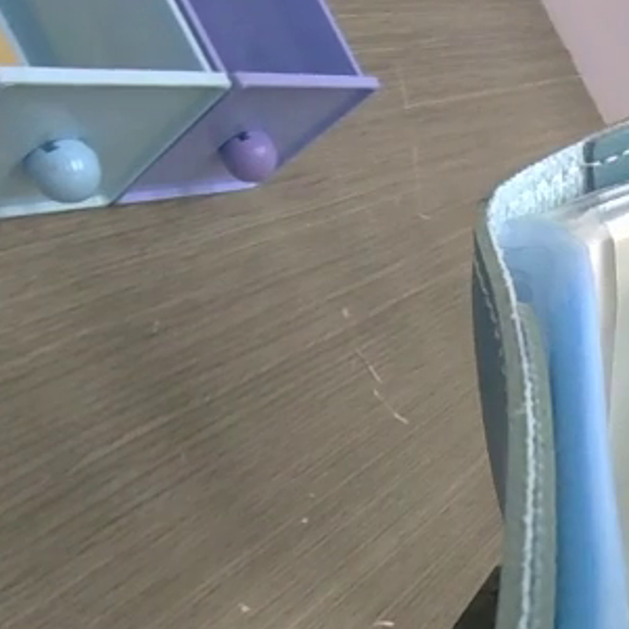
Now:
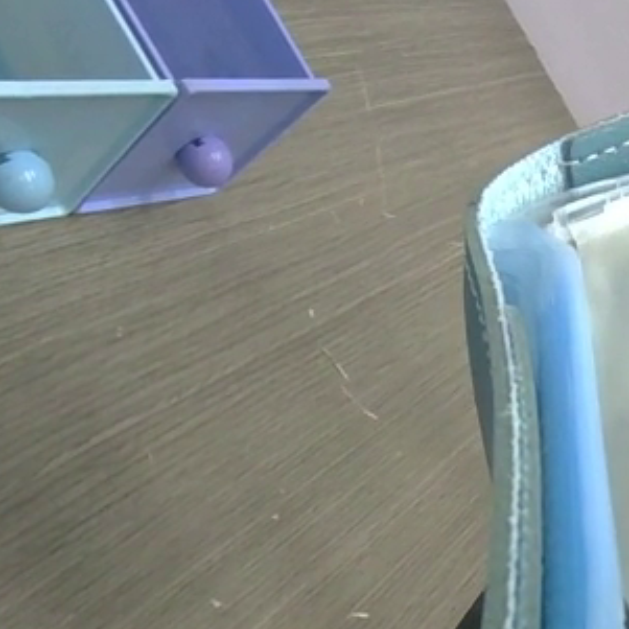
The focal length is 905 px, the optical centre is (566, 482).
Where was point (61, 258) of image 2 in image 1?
[101, 248]
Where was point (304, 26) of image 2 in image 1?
[346, 21]
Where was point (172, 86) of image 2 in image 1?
[225, 79]
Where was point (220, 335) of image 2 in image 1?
[255, 333]
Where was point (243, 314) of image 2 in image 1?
[278, 312]
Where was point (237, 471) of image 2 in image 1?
[268, 472]
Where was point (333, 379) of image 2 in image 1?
[365, 381]
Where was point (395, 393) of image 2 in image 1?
[426, 398]
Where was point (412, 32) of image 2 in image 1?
[452, 31]
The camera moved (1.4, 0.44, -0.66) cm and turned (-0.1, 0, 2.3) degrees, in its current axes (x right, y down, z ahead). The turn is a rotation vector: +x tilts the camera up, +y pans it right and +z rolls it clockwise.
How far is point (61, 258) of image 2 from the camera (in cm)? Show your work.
In image 1: (101, 248)
Lens distortion: small
Corrected for the turn = (101, 248) rotated by (0.1, 0, -2.3) degrees = (92, 265)
Parallax in x = 92 - 61 = 31 px
Pixels from centre = 92 - 566 = -474 px
Depth = (focal length * move right - pixels from centre * move ahead) / parallax = (905 * 1.4 - (-474) * (-0.66)) / 31 = (1267 - 312.84) / 31 = 954.16 / 31 = 30.8 cm
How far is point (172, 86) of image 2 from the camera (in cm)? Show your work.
In image 1: (225, 79)
Lens distortion: small
Corrected for the turn = (225, 79) rotated by (0.1, 0, -2.3) degrees = (209, 91)
Parallax in x = 209 - 172 = 37 px
Pixels from centre = 209 - 566 = -357 px
Depth = (focal length * move right - pixels from centre * move ahead) / parallax = (905 * 1.4 - (-357) * (-0.66)) / 37 = (1267 - 235.62) / 37 = 1031.38 / 37 = 27.9 cm
